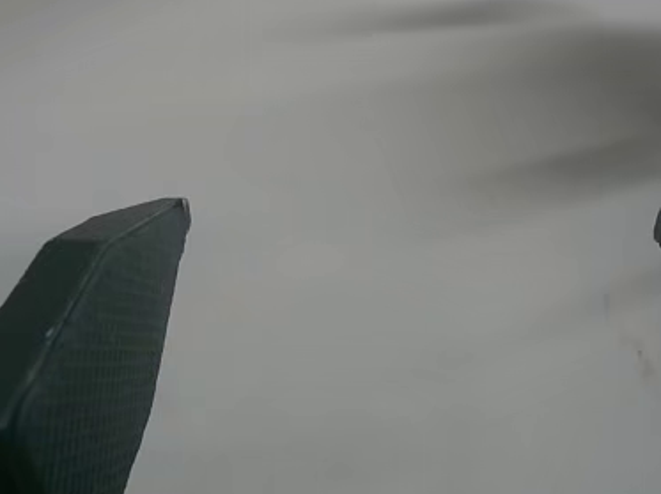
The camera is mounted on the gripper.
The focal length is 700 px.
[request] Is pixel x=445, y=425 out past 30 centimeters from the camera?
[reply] no
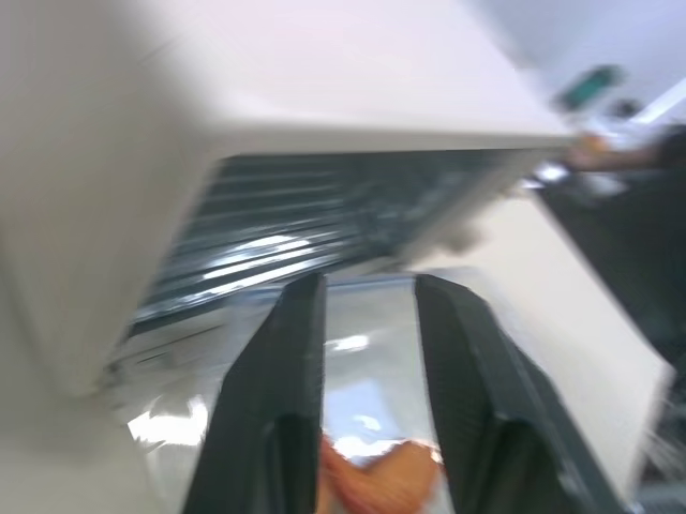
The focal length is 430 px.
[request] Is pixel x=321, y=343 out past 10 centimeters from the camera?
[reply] no
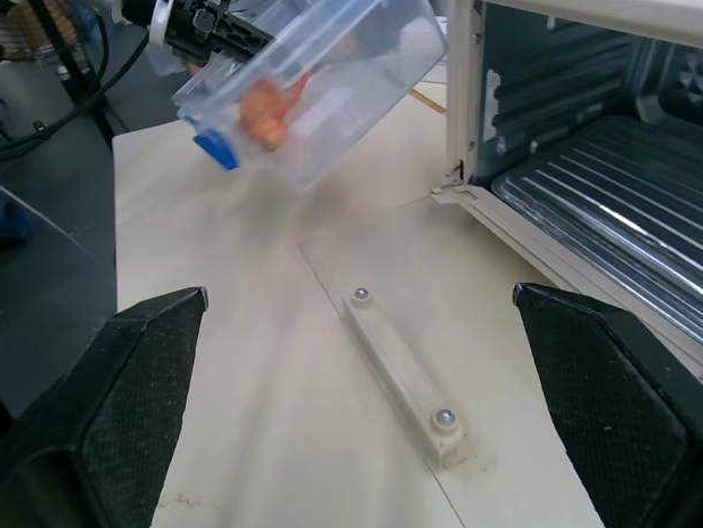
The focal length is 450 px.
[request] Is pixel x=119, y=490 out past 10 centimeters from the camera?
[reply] no
